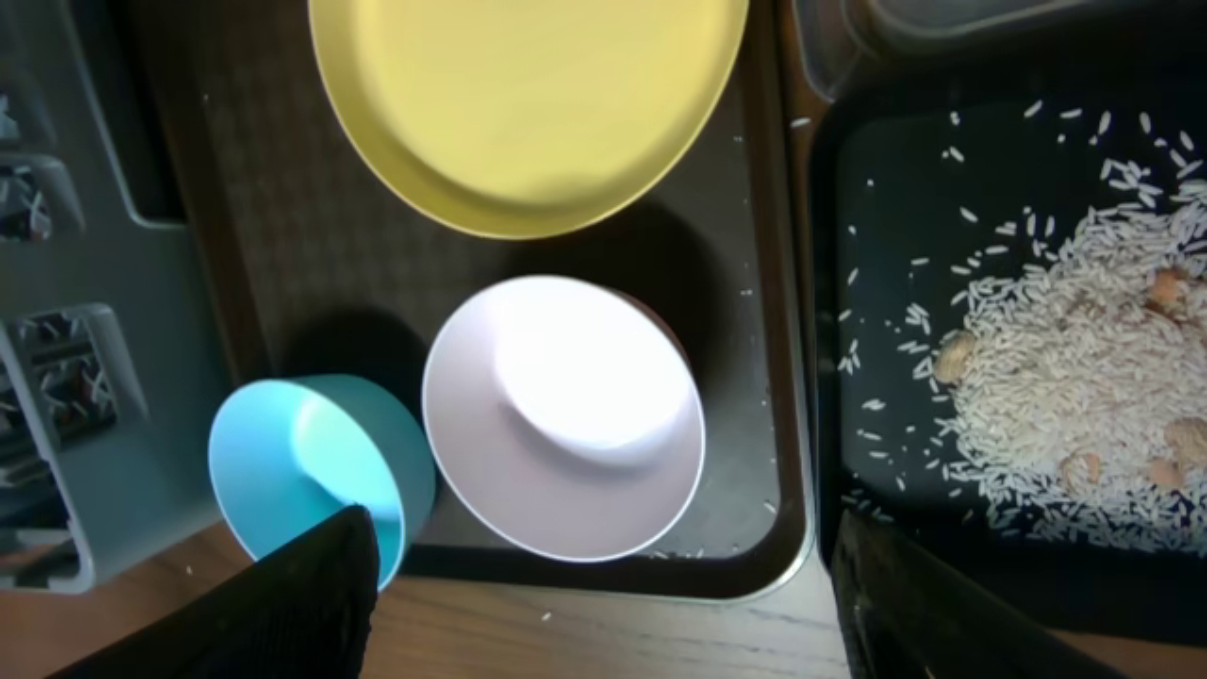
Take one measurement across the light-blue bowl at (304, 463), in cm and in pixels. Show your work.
True size ≈ 11.9 cm
Edge pixels: (207, 443), (432, 500)
Apparent size = √((432 − 207)² + (500 − 443)²) = 232 px
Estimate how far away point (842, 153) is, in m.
0.227
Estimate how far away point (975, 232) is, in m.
0.219
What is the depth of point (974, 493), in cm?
24.1
